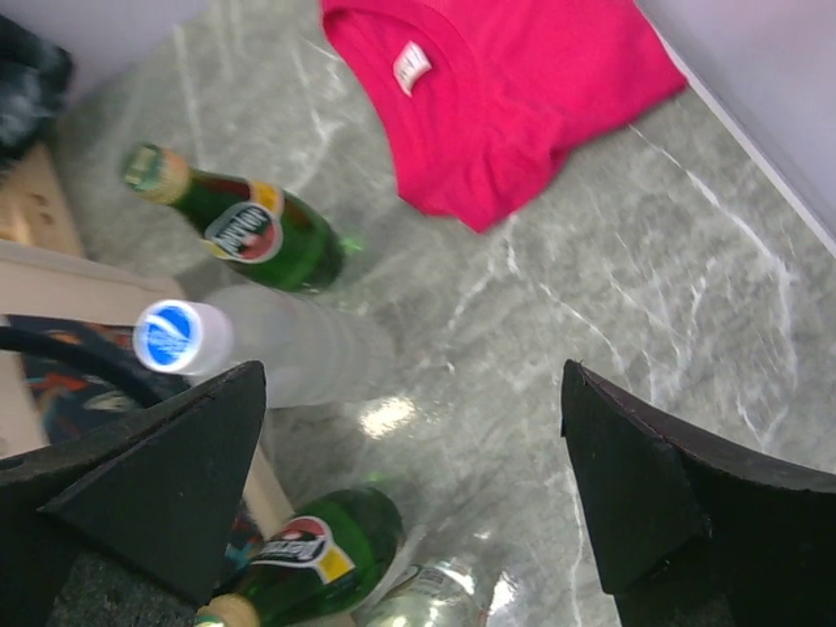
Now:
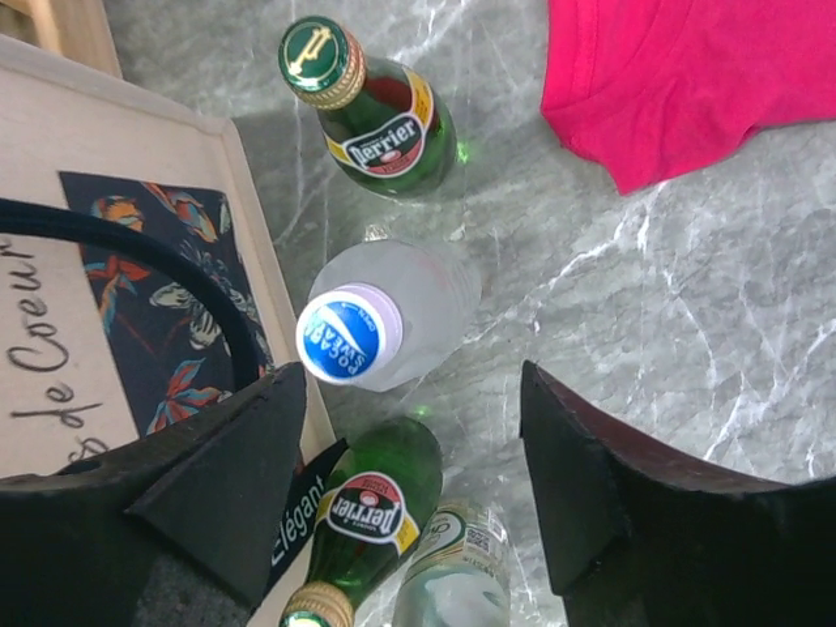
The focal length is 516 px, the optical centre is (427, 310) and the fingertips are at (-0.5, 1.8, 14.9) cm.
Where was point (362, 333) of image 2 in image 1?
[180, 324]
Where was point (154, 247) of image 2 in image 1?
[93, 355]
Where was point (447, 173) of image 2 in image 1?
[341, 263]
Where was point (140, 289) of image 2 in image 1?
[79, 397]
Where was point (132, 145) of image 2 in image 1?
[76, 298]
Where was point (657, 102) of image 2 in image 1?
[478, 157]
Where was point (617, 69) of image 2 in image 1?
[443, 146]
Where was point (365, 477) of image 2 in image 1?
[295, 521]
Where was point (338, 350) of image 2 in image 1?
[163, 343]
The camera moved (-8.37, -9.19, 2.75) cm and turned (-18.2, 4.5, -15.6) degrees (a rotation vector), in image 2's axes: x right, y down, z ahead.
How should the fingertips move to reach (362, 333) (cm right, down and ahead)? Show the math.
Match in image 1: (180, 324)
Lens distortion: small
Without the rotation = (180, 324) rotated by (18.2, -4.5, 15.6) degrees = (139, 72)
Disparity in y = 72 - 333 = -261 px
Pixels from centre = 72 - 310 = -238 px
Depth = (focal length * move down - pixels from centre * move ahead) / disparity = (516 * (-9.19) - (-238) * 2.75) / (-261) = (-4742.04 - (-654.5)) / (-261) = -4087.54 / (-261) = 15.7 cm
Right of the camera = (x - centre x) * depth / focal length = (362 - 427) * 15.7 / 516 = -2.0 cm
Down from the camera = (y - centre y) * depth / focal length = (333 - 310) * 15.7 / 516 = 0.7 cm
Offset = (right, down, depth) - fingertips = (-2.0, 0.7, 15.7) - (-0.5, 1.8, 14.9) = (-1.5, -1.1, 0.8) cm
Would closing now pinch that exact spot? maybe
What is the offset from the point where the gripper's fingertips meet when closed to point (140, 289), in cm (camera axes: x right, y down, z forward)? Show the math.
Match in image 1: (79, 397)
Lens distortion: small
Without the rotation = (79, 397) rotated by (18.2, -4.5, 15.6) degrees = (18, 122)
Disparity in y = 122 - 289 = -167 px
Pixels from centre = 122 - 310 = -188 px
Depth = (focal length * move down - pixels from centre * move ahead) / disparity = (516 * (-9.19) - (-188) * 2.75) / (-167) = (-4742.04 - (-517)) / (-167) = -4225.04 / (-167) = 25.3 cm
Right of the camera = (x - centre x) * depth / focal length = (140 - 427) * 25.3 / 516 = -14.1 cm
Down from the camera = (y - centre y) * depth / focal length = (289 - 310) * 25.3 / 516 = -1.0 cm
Offset = (right, down, depth) - fingertips = (-14.1, -1.0, 25.3) - (-0.5, 1.8, 14.9) = (-13.6, -2.8, 10.4) cm
Would closing now pinch that exact spot? no
